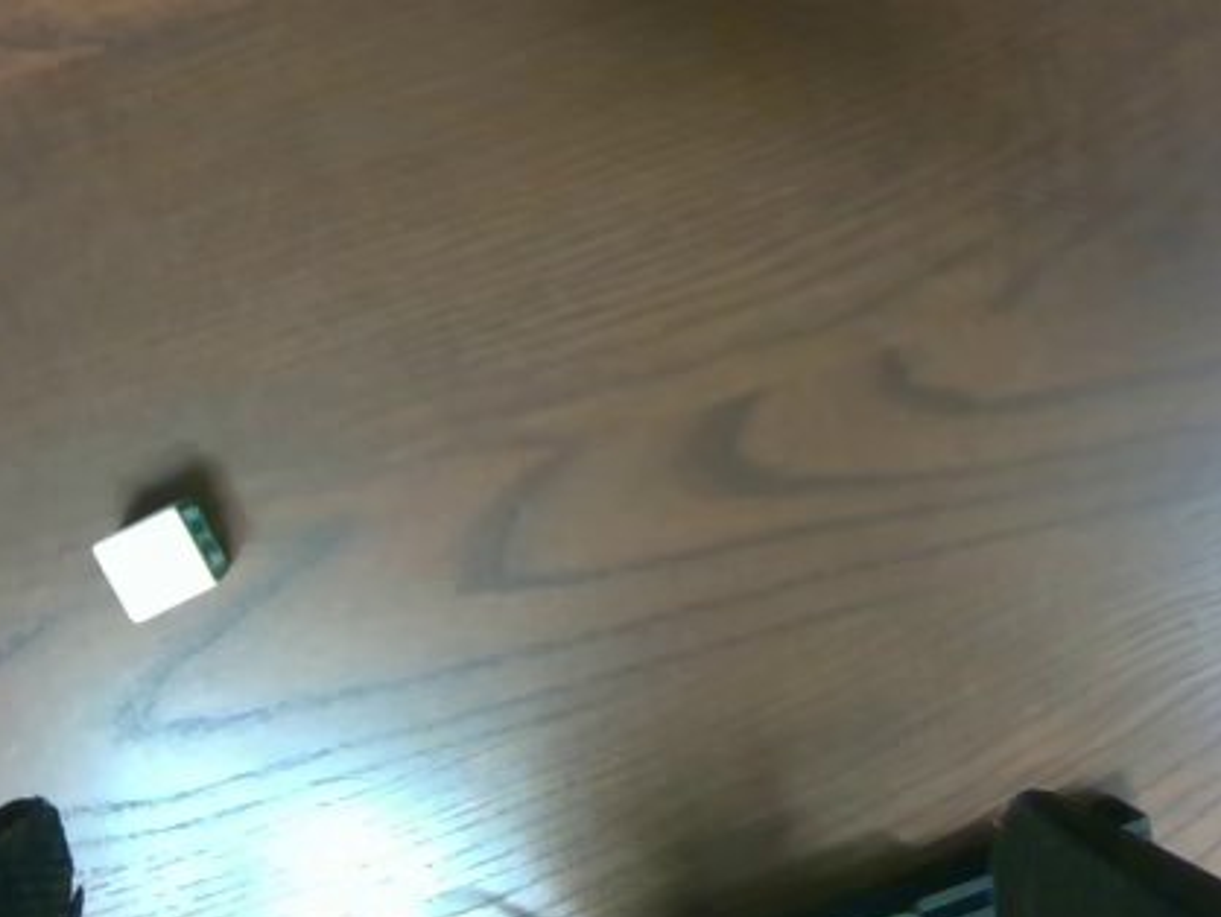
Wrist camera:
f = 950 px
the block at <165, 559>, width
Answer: 3.6 cm
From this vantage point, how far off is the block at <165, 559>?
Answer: 31.3 cm
